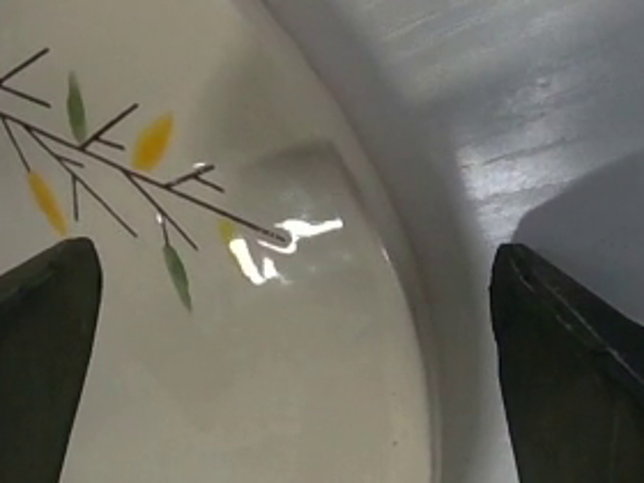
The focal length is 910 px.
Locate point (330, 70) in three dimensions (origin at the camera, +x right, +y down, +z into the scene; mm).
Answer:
(1, -29, 151)

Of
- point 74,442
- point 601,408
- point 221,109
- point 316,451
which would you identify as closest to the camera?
point 601,408

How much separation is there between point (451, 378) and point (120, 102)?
3.27 inches

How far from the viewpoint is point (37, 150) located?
0.650 ft

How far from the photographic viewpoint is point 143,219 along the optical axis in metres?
0.192

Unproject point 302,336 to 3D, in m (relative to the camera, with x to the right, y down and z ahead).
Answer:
(-0.004, 0.019, 0.182)

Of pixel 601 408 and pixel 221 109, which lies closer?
pixel 601 408

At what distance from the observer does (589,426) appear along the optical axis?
0.096 meters

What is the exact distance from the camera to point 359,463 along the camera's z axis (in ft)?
0.627

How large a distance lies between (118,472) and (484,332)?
126mm

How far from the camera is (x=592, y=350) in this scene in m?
0.097

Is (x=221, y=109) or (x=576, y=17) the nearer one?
(x=576, y=17)

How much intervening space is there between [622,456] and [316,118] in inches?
3.35

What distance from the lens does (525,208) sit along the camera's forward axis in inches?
5.68

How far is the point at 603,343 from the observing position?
0.323 ft

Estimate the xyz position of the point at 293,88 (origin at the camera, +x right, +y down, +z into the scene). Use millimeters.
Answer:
(-5, -26, 154)

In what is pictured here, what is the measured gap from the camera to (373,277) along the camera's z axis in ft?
0.538

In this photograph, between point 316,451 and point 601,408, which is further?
point 316,451

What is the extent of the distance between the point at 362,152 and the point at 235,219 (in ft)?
0.113

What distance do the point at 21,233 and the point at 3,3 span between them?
58 millimetres

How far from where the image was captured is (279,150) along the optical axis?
16.3cm

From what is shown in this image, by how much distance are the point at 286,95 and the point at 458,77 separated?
0.032m

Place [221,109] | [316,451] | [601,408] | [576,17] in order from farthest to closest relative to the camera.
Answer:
[316,451]
[221,109]
[576,17]
[601,408]
